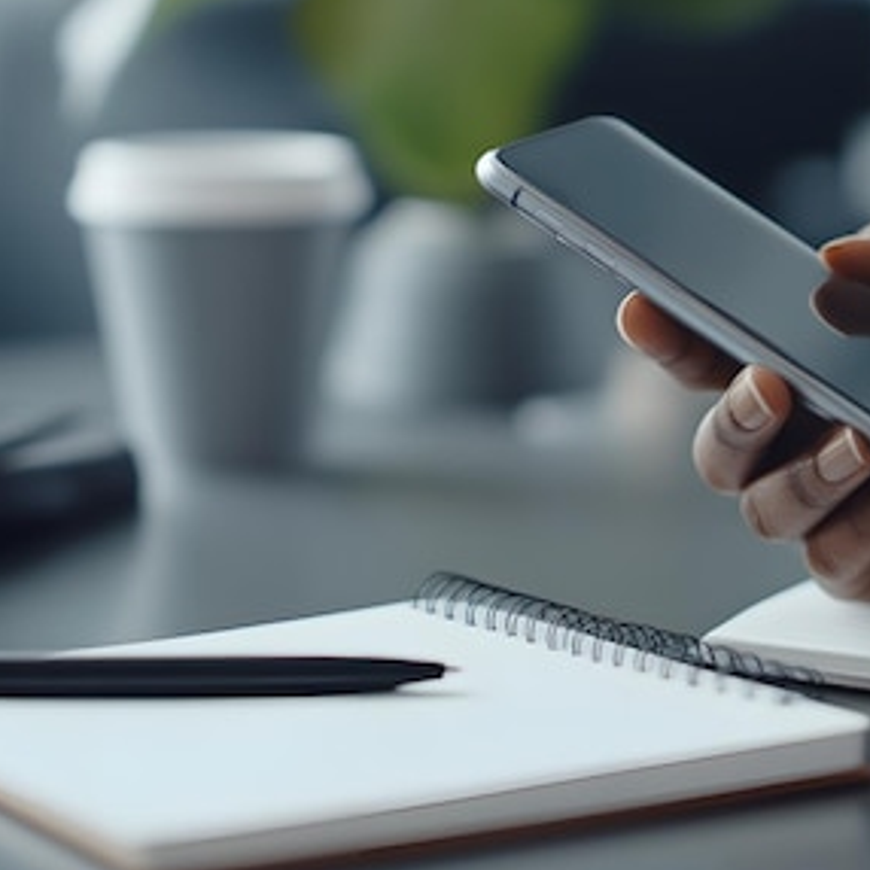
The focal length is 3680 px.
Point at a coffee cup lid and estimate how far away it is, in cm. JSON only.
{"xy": [217, 177], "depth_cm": 117.0}
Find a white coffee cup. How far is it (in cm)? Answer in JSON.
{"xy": [217, 287], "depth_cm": 117.9}
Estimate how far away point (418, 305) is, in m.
1.363
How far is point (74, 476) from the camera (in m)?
1.085
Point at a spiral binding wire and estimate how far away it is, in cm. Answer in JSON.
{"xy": [600, 634], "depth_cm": 81.7}
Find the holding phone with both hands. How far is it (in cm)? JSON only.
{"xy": [746, 287], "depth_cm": 84.6}
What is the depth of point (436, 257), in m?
1.342
